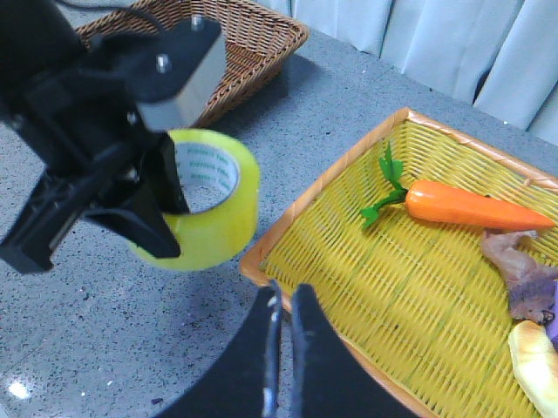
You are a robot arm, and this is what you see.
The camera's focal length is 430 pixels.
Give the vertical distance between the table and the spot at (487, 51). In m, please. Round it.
Its height is 0.09 m.

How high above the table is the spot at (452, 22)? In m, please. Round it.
It's 0.11 m up.

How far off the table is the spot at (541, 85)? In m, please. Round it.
It's 0.07 m up.

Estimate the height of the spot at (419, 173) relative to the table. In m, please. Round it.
It's 0.02 m up.

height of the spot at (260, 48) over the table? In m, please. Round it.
It's 0.02 m up.

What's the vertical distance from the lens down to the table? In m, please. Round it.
The camera is at 0.37 m.

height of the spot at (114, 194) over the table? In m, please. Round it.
Its height is 0.18 m.

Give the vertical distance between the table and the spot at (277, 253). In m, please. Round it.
Its height is 0.05 m.

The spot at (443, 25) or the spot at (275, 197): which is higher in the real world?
It's the spot at (443, 25).

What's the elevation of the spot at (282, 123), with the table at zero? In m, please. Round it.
It's 0.00 m up.

